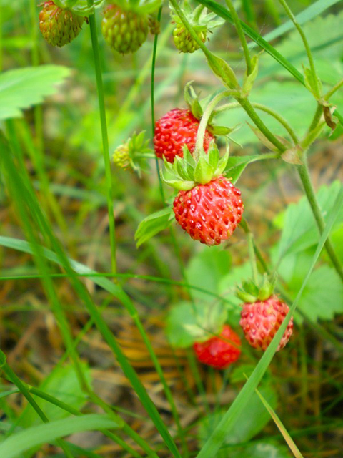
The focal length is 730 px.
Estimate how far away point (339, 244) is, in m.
0.19
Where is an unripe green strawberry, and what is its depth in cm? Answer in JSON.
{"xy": [124, 28], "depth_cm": 12.8}
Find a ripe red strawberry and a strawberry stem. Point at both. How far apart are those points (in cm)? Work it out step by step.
Ripe red strawberry: at (209, 210), depth ≈ 12.9 cm
Strawberry stem: at (266, 111), depth ≈ 14.4 cm
Offset in the image plane ≈ 2.3 cm
Depth offset = 14.4 − 12.9 = 1.5 cm
Straight-line distance = √(offset in the image plane² + depth offset²) = √(2.3² + 1.5²) = 2.7 cm
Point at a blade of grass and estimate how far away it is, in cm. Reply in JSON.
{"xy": [280, 426], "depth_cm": 13.8}
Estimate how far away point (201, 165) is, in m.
0.13
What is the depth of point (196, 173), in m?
0.13
